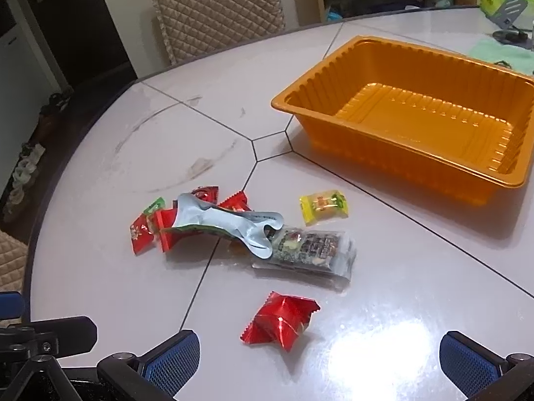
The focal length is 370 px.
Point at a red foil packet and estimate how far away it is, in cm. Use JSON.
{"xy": [280, 319], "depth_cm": 25.8}
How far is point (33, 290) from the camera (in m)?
0.36
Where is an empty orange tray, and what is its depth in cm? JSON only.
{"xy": [530, 150], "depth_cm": 29.6}
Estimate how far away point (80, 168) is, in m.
0.49
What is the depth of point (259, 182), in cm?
40.7
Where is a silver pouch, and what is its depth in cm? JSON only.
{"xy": [222, 222], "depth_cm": 32.3}
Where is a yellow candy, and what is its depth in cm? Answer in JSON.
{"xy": [323, 206], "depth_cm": 35.7}
